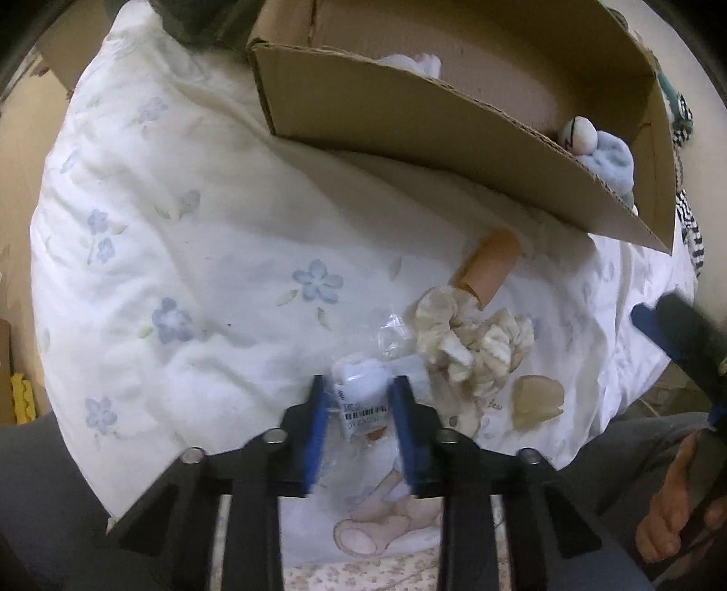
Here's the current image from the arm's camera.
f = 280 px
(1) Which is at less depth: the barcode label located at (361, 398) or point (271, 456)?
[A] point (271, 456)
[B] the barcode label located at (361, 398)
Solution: A
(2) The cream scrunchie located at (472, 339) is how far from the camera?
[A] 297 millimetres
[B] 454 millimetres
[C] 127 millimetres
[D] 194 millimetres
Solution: C
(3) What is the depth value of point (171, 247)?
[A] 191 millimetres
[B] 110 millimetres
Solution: B
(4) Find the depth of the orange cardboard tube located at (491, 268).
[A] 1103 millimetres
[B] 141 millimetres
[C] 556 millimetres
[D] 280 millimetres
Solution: B
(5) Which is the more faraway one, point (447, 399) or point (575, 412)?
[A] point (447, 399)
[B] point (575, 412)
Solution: B
